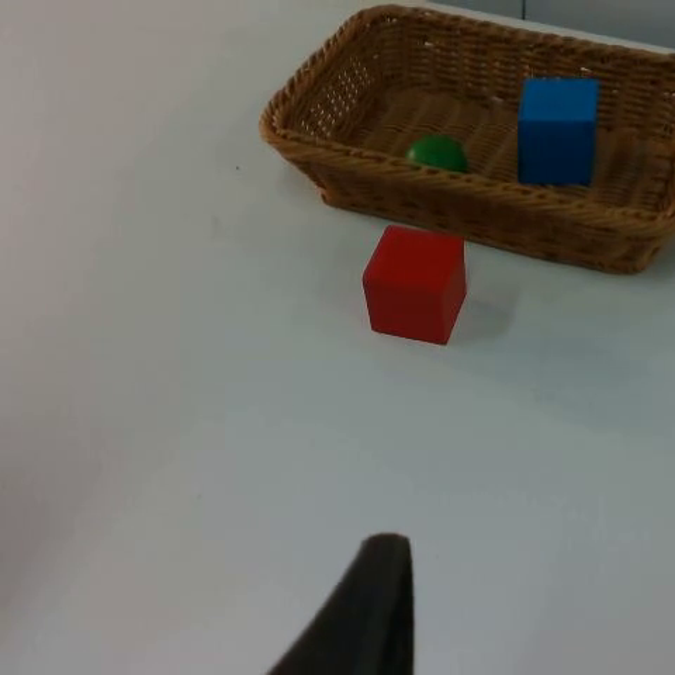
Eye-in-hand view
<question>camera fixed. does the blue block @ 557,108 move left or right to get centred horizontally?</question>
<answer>Left</answer>
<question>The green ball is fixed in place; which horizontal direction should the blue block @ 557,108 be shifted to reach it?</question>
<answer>Left</answer>
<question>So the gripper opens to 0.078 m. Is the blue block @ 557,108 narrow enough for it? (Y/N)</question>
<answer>Y</answer>
